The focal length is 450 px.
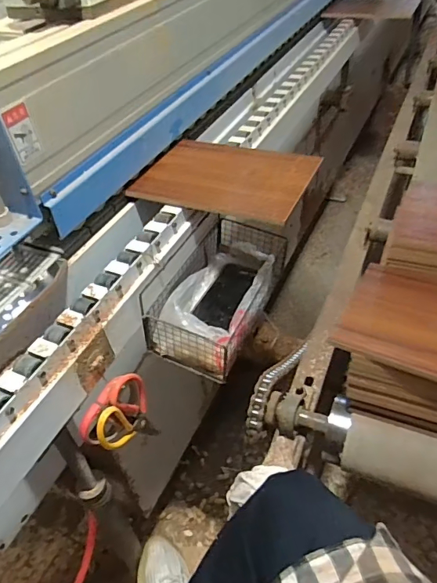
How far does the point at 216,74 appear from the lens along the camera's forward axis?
3.047ft

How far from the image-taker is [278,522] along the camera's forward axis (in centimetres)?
54.0

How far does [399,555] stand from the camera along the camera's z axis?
1.696ft

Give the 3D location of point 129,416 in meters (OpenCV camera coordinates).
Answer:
(-0.132, 0.186, 0.669)

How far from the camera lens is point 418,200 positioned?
79.1 centimetres

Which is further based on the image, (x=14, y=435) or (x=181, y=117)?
(x=181, y=117)

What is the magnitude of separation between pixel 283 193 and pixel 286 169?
7.6cm

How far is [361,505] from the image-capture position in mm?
1265

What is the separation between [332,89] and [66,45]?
1.324 meters

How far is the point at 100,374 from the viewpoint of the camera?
1.957 ft

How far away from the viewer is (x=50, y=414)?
20.60 inches

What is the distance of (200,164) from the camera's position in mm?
783

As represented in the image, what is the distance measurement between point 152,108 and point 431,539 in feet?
4.114

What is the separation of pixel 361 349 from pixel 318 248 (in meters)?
1.565

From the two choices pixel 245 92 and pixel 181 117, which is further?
pixel 245 92

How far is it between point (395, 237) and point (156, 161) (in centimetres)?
43.4

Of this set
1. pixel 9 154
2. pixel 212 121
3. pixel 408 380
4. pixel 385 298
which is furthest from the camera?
pixel 212 121

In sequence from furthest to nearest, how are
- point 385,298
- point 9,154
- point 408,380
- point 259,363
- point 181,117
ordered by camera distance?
point 259,363
point 181,117
point 385,298
point 408,380
point 9,154

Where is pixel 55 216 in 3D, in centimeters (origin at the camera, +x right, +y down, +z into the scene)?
(-21.7, -10.0, 60.3)

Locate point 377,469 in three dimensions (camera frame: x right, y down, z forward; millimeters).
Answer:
(225, 253, 639)

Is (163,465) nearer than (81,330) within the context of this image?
No

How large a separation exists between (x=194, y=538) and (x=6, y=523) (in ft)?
2.264

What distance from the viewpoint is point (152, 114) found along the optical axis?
0.757 m
